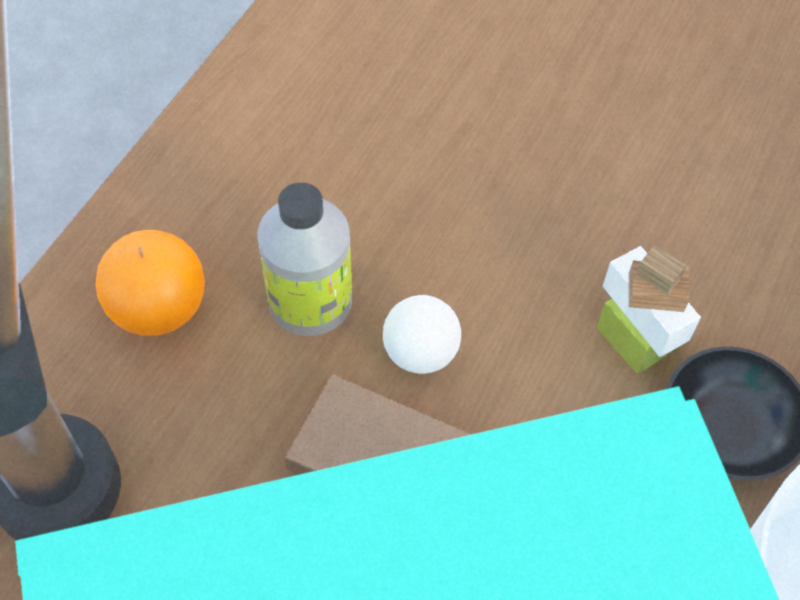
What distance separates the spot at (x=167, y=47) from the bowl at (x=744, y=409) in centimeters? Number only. 142
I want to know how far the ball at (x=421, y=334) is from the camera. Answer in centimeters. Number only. 82
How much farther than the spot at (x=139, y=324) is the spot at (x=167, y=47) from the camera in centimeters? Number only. 117
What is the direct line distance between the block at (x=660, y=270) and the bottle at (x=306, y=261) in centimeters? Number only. 24
